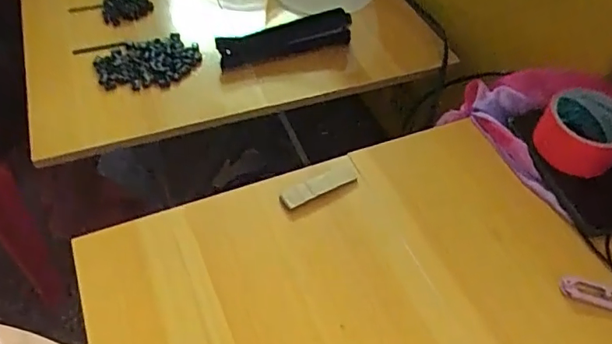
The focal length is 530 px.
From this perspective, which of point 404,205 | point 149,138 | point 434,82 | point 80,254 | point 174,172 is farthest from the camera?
point 174,172

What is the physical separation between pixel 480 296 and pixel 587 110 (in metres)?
0.243

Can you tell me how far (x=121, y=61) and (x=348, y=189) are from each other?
0.401 meters

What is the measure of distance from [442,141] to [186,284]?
321 millimetres

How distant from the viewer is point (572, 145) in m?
0.561

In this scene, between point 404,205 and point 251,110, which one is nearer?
point 404,205

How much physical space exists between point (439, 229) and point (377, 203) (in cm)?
6.9

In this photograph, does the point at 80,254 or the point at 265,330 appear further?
the point at 80,254

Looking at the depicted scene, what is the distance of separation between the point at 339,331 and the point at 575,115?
0.362 m

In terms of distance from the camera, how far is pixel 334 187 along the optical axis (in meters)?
0.563

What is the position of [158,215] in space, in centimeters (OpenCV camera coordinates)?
(-14.9, 4.4, 53.4)

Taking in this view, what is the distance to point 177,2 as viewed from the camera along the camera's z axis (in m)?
0.993

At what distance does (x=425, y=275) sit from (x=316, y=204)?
132 mm

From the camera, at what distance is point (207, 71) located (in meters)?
0.767

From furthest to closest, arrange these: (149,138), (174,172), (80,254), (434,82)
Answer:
1. (174,172)
2. (434,82)
3. (149,138)
4. (80,254)

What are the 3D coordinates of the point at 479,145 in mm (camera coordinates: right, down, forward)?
(195, -29, 594)

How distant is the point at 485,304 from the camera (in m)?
0.513

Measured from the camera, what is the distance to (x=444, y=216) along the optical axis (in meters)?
0.553

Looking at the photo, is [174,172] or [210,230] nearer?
[210,230]

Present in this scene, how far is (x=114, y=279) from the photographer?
0.497 metres

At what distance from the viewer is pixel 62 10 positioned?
0.842 meters

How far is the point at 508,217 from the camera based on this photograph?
54.9 centimetres

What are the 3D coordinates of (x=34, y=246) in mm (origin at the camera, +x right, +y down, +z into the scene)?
(-528, 145, 1029)
